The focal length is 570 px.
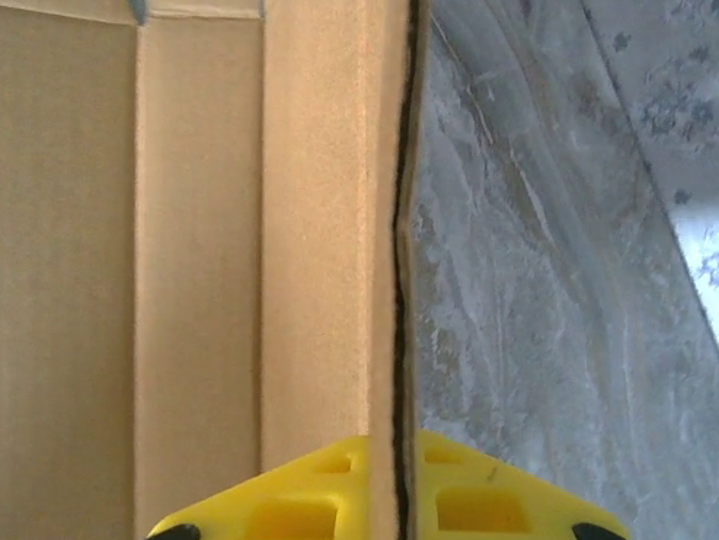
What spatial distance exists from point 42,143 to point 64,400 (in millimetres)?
96

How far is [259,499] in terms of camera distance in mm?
72

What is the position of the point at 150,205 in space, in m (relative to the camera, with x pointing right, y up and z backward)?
(-0.082, 0.025, -0.225)

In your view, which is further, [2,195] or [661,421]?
[661,421]

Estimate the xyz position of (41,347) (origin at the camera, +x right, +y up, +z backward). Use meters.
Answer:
(-0.117, -0.028, -0.213)

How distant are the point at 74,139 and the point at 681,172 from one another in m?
0.368

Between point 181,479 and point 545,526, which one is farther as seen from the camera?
point 181,479

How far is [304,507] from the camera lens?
0.241 ft

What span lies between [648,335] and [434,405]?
17.6cm

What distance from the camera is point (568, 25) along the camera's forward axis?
373 millimetres

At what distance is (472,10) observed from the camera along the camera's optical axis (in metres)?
0.339

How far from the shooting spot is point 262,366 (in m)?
0.239

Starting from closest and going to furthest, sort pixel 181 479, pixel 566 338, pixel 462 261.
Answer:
pixel 181 479
pixel 462 261
pixel 566 338

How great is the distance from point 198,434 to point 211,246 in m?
0.076

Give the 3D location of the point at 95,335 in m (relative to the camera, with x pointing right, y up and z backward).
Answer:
(-0.100, -0.025, -0.220)

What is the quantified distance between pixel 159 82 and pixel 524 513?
212 millimetres

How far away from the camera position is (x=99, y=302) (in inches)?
8.67

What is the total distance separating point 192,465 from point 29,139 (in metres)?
0.140

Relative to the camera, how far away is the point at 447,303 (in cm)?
31.6

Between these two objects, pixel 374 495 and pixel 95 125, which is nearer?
pixel 374 495

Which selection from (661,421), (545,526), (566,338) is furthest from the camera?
(661,421)

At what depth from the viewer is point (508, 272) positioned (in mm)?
335

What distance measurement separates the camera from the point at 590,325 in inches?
14.17
